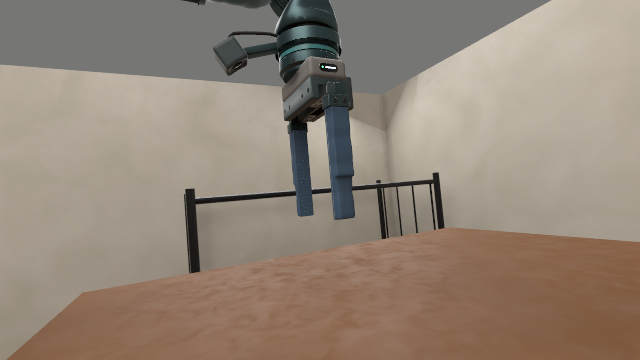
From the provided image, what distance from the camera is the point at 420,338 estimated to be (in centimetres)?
26.4

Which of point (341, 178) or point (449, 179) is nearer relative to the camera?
point (341, 178)

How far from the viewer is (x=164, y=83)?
1.750m

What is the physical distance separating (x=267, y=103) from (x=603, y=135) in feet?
5.680

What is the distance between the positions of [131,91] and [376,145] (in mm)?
1676

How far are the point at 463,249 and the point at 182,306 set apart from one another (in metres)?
0.511

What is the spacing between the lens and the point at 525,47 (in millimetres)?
1425

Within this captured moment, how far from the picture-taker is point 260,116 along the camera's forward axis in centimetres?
198.0

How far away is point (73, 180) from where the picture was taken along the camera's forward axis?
1533 millimetres

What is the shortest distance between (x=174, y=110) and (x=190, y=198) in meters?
0.868

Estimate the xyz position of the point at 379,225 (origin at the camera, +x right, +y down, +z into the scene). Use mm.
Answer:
(463, 354, 2314)

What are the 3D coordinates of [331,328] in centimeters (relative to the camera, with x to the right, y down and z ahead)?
(1.2, 14.9, 29.9)

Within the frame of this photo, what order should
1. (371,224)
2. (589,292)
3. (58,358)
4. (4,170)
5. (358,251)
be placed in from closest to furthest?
(58,358)
(589,292)
(358,251)
(4,170)
(371,224)

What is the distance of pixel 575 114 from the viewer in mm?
1263

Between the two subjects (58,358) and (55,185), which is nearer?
(58,358)

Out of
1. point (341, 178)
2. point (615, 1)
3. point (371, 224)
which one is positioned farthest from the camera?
point (371, 224)

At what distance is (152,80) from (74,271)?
1.098 meters

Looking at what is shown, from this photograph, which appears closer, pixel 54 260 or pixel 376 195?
pixel 54 260

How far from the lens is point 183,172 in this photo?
1.755 metres

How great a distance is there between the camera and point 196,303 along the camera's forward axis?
0.410m

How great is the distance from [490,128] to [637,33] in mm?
629

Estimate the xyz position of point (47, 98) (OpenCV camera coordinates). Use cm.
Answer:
(-138.9, -41.5, 151.5)

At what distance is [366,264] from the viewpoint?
542 millimetres
